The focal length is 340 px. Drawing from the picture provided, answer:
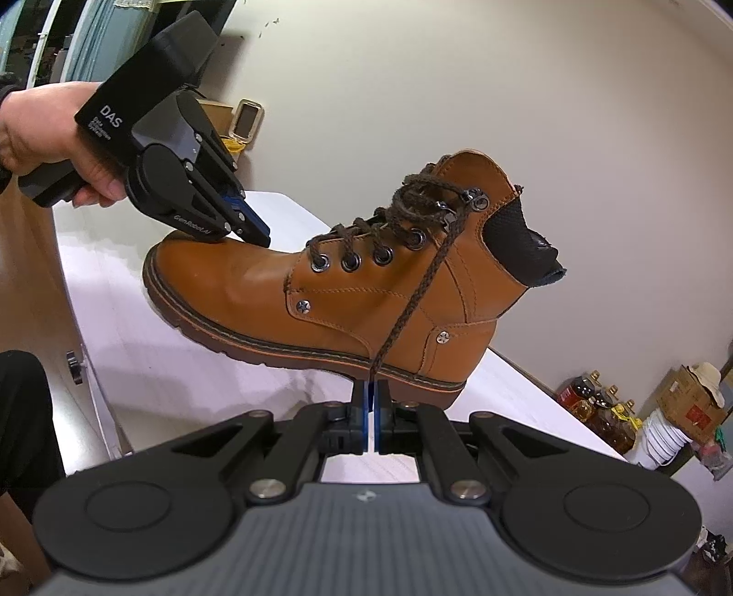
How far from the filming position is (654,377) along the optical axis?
1.39m

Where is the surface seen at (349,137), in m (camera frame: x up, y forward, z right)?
(0.976, 1.708, -0.101)

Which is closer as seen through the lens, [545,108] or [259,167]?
[545,108]

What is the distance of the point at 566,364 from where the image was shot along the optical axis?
1651 millimetres

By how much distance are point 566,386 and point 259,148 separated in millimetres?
2349

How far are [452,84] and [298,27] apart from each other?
3.519 ft

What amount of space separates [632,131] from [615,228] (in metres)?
0.54

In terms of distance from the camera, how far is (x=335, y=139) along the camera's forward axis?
1.74 meters

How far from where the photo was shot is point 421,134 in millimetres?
1575

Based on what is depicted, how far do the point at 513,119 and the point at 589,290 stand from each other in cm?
94.9

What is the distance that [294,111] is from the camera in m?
1.76

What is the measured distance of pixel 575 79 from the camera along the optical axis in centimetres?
116.9

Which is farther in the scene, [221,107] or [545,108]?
[221,107]

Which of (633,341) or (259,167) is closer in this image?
(633,341)

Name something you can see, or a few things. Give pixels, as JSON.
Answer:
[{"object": "white desk", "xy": [138, 349]}]

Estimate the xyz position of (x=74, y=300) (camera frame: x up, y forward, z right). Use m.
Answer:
(0.009, 0.167, -0.199)

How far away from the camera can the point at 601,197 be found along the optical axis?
4.362 ft

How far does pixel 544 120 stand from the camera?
4.352ft
